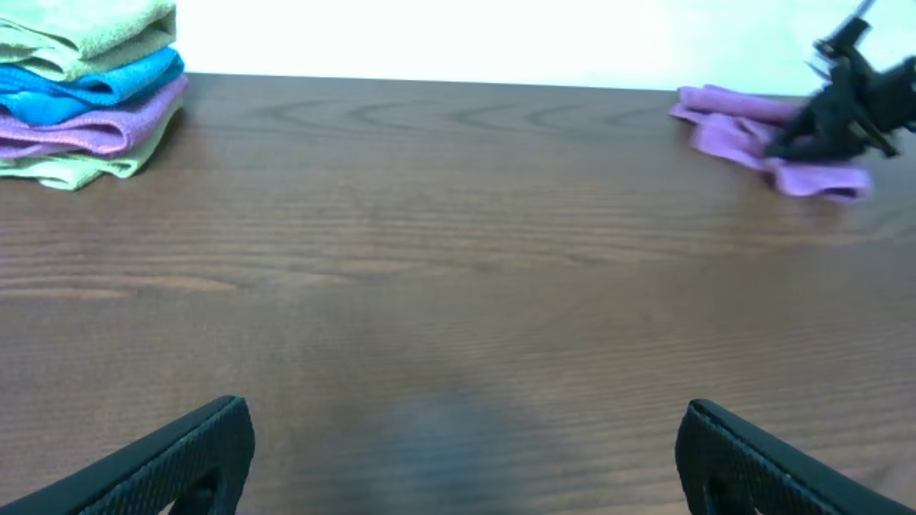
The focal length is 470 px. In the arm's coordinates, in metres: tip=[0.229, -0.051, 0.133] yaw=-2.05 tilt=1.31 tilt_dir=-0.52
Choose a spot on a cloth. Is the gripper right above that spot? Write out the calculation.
Cloth: at (67, 37)
Where the gripper would land: below the image
Gap right in the image ≈ -0.251 m
Gap up in the image ≈ 0.267 m
Image right, in the arm's axes = (cos(yaw), sin(yaw)) = (cos(-2.05), sin(-2.05)) = (-0.461, -0.887)
Image up, in the arm's axes = (-sin(yaw), cos(yaw)) = (0.887, -0.461)
Move = gap right × image right + gap up × image up = -0.251 × (-0.461, -0.887) + 0.267 × (0.887, -0.461) = (0.353, 0.100) m
Goal = tip + move = (0.229, -0.051) + (0.353, 0.100) = (0.582, 0.049) m
Length of the move = √(0.353² + 0.100²) = 0.367 m
Lined up (within 0.02 m)? 0.367 ≥ 0.02, so no
